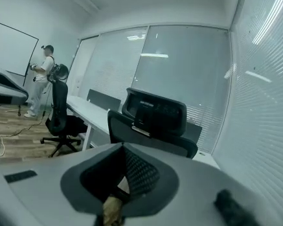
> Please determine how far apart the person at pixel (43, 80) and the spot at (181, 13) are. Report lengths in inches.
~119.6 in.
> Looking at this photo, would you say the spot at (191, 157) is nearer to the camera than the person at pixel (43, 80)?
Yes.
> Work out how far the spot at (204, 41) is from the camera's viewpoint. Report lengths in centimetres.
~105.2 cm.
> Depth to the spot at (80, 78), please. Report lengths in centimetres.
~197.2 cm.
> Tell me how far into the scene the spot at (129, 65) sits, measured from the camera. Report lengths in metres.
~1.463 m.
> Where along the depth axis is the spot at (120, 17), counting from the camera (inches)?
~62.1 in.
